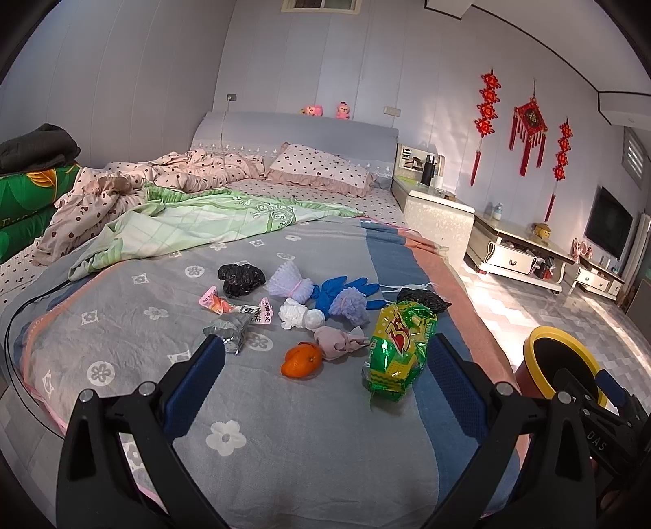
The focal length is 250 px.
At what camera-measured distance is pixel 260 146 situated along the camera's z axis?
6.637 feet

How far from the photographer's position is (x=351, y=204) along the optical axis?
1.44 m

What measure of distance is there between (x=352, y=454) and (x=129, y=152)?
7.113 ft

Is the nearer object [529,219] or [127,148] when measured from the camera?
[127,148]

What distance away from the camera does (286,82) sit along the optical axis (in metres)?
2.05

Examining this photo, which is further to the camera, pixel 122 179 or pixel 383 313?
pixel 122 179

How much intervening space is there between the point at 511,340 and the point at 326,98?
257.1 cm

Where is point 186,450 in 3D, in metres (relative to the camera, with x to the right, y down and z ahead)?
(-0.142, 0.188, 0.169)

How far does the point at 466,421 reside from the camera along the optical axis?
0.07 m

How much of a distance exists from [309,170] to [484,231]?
5.444 feet

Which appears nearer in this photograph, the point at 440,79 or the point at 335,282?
the point at 335,282

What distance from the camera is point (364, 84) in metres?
1.98

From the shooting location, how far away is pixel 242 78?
205.1 cm

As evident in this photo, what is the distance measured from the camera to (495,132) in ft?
6.35

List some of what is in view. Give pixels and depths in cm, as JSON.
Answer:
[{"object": "pink wrapper", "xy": [214, 303], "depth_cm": 38.6}, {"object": "grey bedspread", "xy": [285, 448], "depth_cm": 20.2}, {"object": "pink tissue wad", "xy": [338, 342], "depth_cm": 32.6}, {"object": "silver wrapper", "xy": [230, 330], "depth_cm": 31.0}, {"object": "orange peel", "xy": [302, 360], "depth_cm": 29.3}, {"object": "blue glove", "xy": [327, 292], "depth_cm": 47.2}]

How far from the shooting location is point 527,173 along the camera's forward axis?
202.9 centimetres

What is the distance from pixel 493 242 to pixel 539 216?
1273 millimetres

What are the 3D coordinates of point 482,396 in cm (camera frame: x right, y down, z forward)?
(5.1, 4.3, 6.2)
